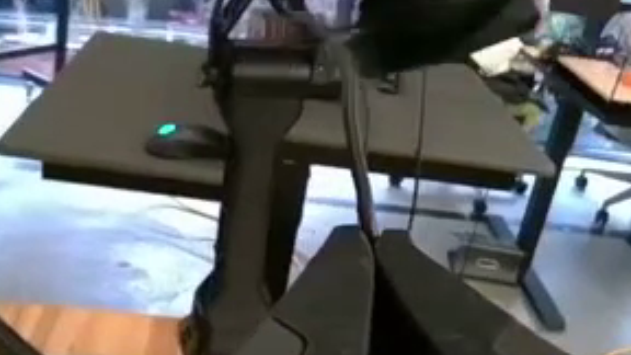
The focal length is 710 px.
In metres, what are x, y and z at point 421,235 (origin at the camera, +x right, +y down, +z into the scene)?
(0.420, 0.226, 2.832)

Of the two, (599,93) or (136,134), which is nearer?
(136,134)

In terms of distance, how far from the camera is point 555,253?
9.578 feet

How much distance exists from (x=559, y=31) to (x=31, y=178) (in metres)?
2.430

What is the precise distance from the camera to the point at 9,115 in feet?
10.290

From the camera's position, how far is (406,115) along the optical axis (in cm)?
110.2

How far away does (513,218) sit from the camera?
304.4 cm

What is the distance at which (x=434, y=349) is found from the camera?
0.070 m

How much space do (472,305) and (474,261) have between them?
105.08 inches

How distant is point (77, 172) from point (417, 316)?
0.944 meters

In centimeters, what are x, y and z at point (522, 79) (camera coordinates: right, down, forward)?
(87.1, -41.3, 297.8)

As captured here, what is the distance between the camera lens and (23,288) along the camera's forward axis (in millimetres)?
2116

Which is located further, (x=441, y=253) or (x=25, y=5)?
(x=25, y=5)

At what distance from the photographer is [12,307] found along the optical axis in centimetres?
87.0

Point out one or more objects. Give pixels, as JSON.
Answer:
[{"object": "cord", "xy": [353, 167]}]

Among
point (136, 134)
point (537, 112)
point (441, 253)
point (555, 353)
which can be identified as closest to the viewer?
point (555, 353)

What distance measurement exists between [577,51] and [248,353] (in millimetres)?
2681

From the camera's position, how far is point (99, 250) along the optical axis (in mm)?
2363
